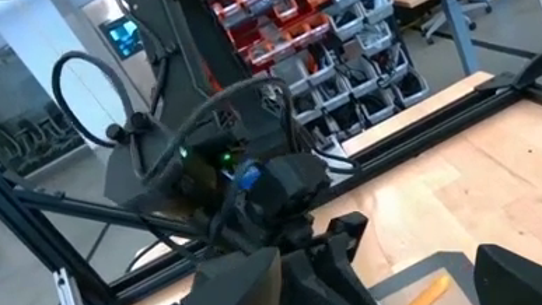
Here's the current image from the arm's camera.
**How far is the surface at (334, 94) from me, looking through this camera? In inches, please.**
The surface at (334, 94) sits 91 in from the camera.

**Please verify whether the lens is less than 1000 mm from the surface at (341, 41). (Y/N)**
N

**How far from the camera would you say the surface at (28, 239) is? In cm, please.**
The camera is separated from the surface at (28, 239) by 67 cm.

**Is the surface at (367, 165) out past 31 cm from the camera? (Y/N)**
Y

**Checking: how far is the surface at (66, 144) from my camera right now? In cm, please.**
The range from the camera to the surface at (66, 144) is 551 cm.

